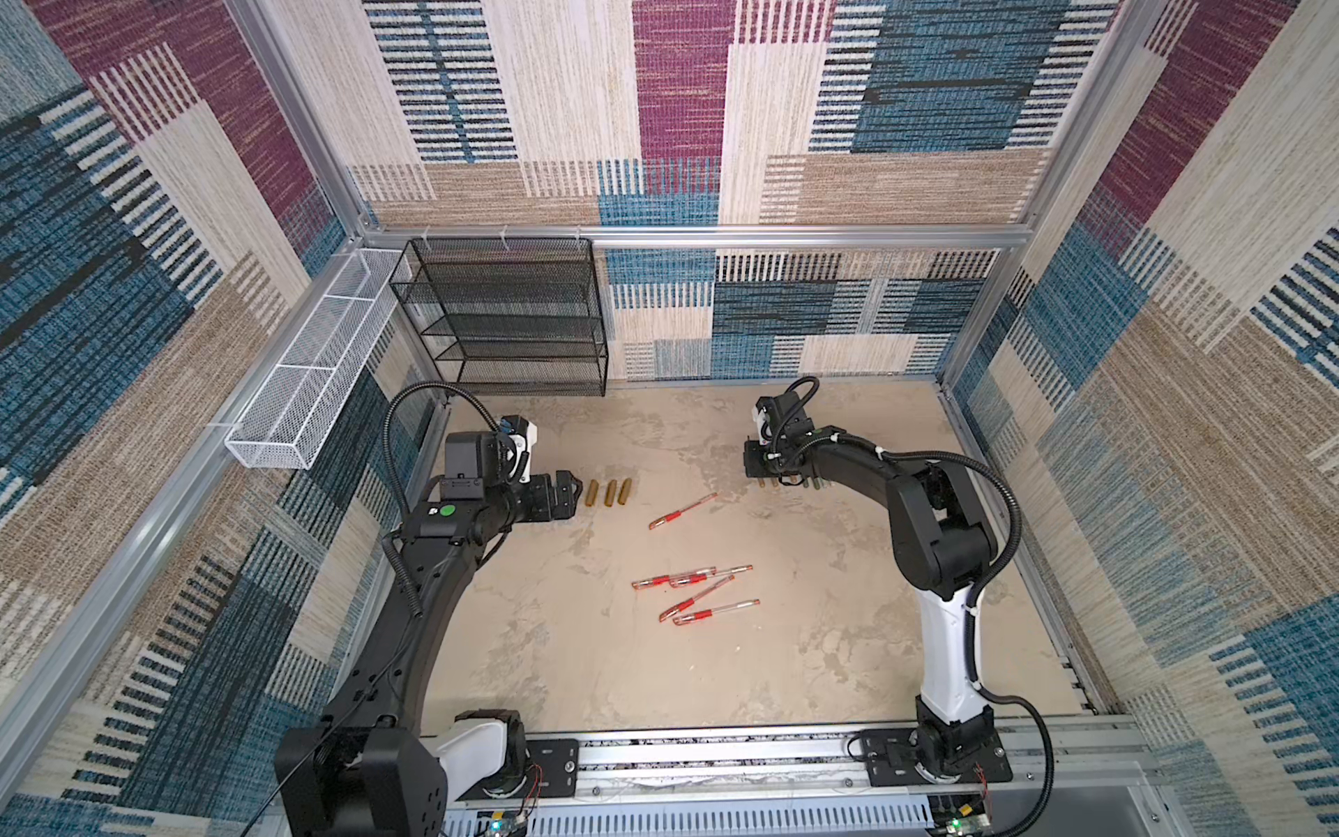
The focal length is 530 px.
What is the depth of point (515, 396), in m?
1.23
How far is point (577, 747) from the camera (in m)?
0.76
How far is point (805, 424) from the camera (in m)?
0.84
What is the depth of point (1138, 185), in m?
0.74
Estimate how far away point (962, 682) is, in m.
0.63
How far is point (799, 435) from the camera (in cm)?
79.7
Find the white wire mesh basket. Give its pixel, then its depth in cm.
(282, 423), 71.3 cm
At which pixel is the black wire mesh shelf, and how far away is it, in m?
(528, 313), 1.114 m
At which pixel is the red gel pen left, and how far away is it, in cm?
(671, 582), 92.1 cm
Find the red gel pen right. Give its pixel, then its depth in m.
(697, 576), 0.935 m
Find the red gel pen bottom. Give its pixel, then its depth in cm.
(694, 615), 88.8 cm
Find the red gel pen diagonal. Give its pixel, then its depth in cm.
(685, 604), 90.2 cm
